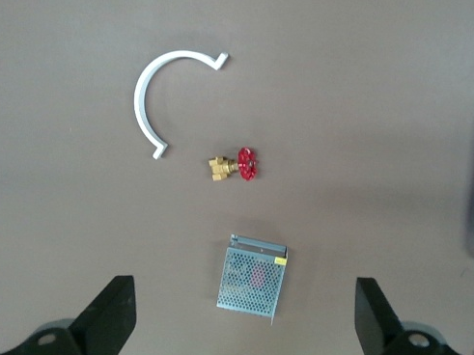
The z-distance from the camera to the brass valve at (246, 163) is 23 inches.
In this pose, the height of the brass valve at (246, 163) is 2 inches.
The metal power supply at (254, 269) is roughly 4 inches across.
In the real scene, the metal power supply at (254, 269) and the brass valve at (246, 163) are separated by 7 inches, point to point.
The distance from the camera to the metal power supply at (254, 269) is 24 inches.
